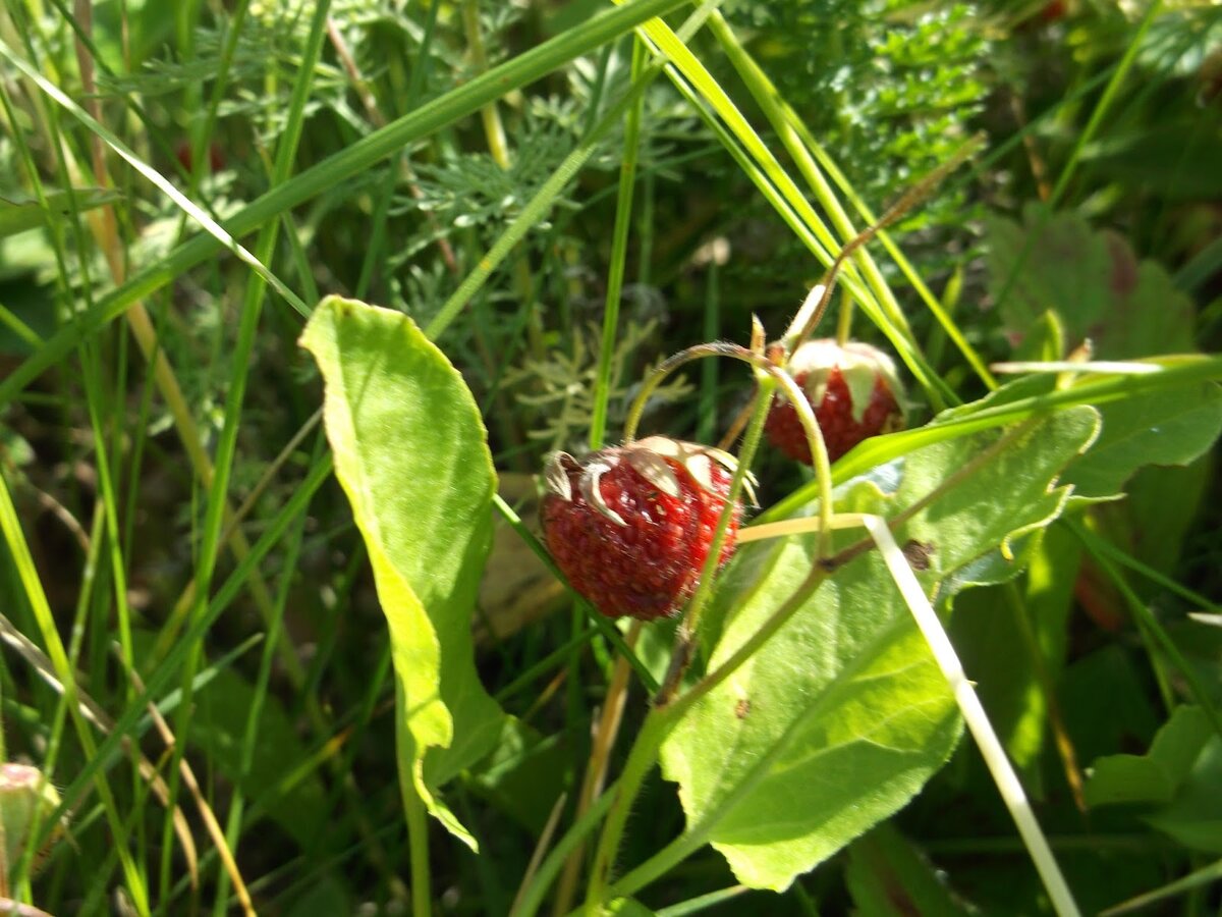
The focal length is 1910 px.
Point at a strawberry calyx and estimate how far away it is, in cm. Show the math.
Pixel: (644, 466)
Edge pixels: (544, 476), (750, 473)
Apparent span = √((750 - 544)² + (476 - 473)²) = 206 px
Physical span ≈ 1.4 cm
Depth = focal length · physical span / apparent span = 1910 · 1.4 / 206 = 13.0 cm
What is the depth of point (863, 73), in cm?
17.3
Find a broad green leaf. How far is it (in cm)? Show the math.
Pixel: (414, 522)
Edge pixels: (375, 307), (473, 845)
Apparent span = √((473 - 375)² + (845 - 307)²) = 547 px
Physical span ≈ 3.5 cm
Depth = focal length · physical span / apparent span = 1910 · 3.5 / 547 = 12.2 cm
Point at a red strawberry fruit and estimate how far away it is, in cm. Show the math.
Pixel: (637, 522)
Edge pixels: (555, 558), (733, 471)
Apparent span = √((733 - 555)² + (558 - 471)²) = 198 px
Physical span ≈ 1.3 cm
Depth = focal length · physical span / apparent span = 1910 · 1.3 / 198 = 12.5 cm
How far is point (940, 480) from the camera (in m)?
0.127
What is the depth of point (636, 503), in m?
0.126
